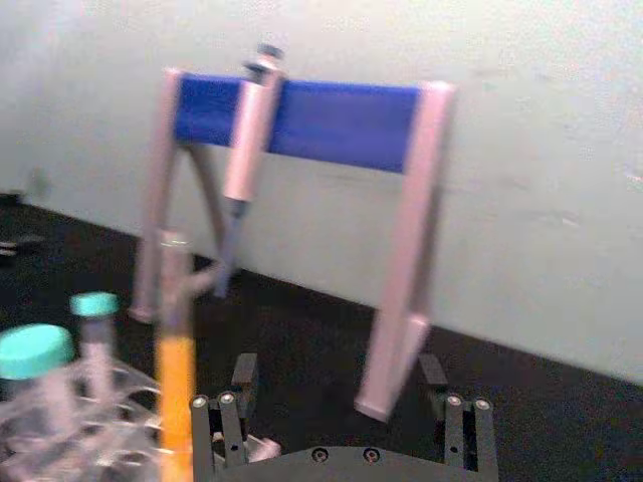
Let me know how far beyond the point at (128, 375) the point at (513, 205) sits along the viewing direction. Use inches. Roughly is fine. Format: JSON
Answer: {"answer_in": 5}
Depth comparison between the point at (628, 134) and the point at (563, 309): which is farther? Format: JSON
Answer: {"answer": "point at (563, 309)"}
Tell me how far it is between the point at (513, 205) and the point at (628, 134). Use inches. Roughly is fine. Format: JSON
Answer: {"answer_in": 4}
